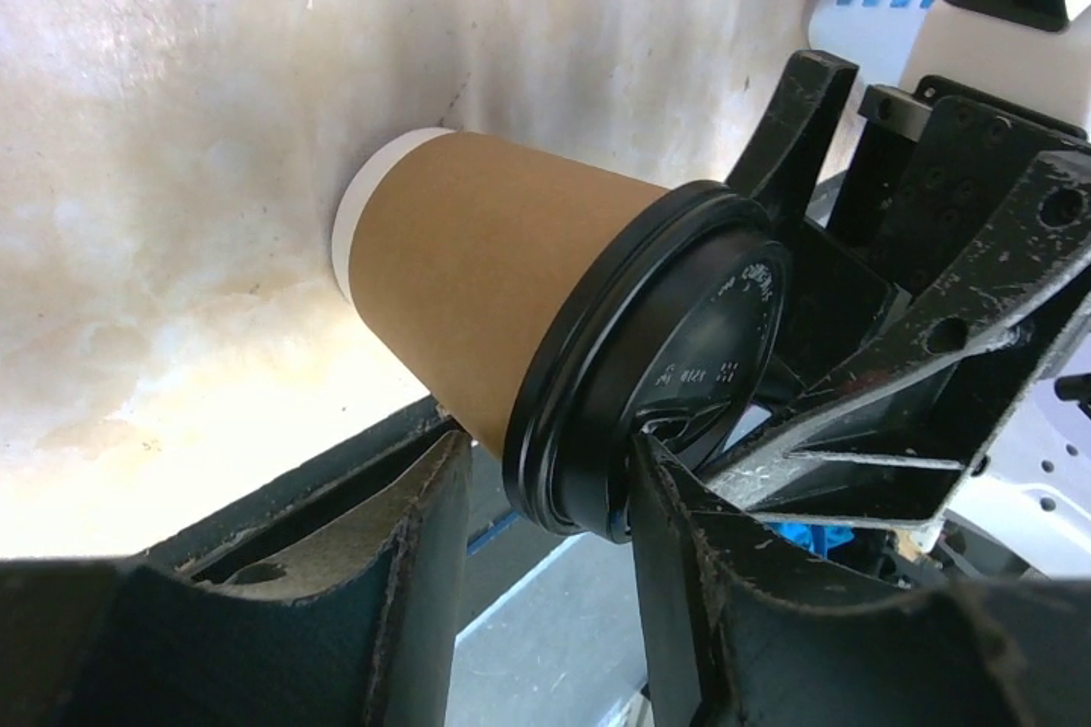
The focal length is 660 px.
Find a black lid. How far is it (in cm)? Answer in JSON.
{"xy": [655, 349], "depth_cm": 12.4}
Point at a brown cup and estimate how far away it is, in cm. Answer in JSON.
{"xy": [481, 220], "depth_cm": 14.5}
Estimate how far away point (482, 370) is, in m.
0.137
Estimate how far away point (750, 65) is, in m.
0.316
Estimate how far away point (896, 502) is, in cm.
18.2
